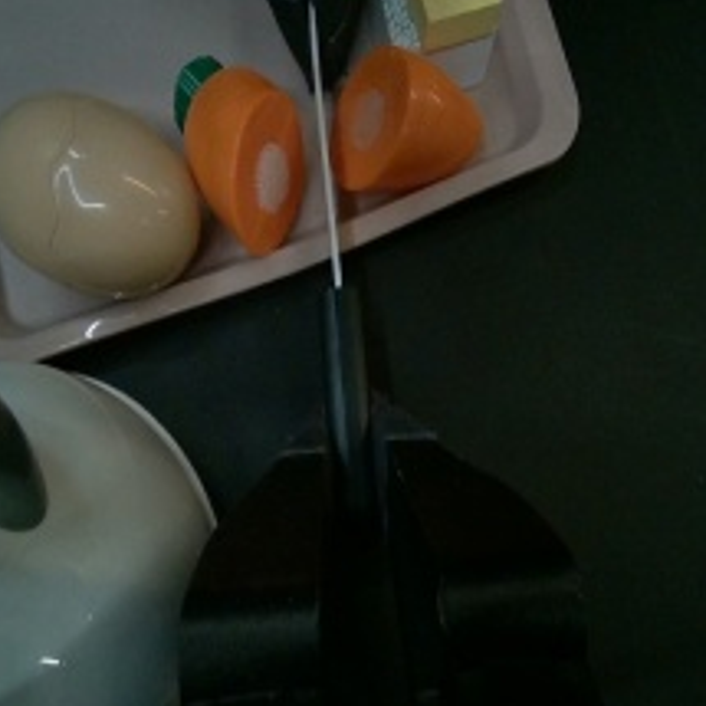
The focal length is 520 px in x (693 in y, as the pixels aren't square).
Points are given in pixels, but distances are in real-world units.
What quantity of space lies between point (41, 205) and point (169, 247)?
0.04 m

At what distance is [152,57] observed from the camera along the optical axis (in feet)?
0.64

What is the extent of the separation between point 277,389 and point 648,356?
0.419ft

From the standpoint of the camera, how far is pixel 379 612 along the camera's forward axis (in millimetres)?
157

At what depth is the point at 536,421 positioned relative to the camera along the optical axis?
172 millimetres

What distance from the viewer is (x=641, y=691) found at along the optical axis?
0.519ft

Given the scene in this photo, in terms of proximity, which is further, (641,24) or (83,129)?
(641,24)

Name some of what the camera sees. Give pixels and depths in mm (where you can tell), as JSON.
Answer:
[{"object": "white kettle", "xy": [21, 569]}, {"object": "thin pale knife blade", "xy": [323, 142]}, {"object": "egg", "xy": [96, 195], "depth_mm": 144}, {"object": "pale pink cutting board", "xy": [21, 24], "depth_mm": 196}]

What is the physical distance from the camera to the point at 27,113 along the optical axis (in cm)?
14.5

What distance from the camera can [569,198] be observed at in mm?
188

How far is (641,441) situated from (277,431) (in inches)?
4.79

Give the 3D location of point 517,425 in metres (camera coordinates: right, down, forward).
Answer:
(0.055, 0.018, 0.172)

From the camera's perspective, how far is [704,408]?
0.18 metres

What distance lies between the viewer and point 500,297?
18.0cm

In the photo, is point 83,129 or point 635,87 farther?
point 635,87

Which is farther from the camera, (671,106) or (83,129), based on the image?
(671,106)

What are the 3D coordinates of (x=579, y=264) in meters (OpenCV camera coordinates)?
(0.080, -0.024, 0.184)

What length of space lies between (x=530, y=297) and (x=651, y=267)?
46 millimetres
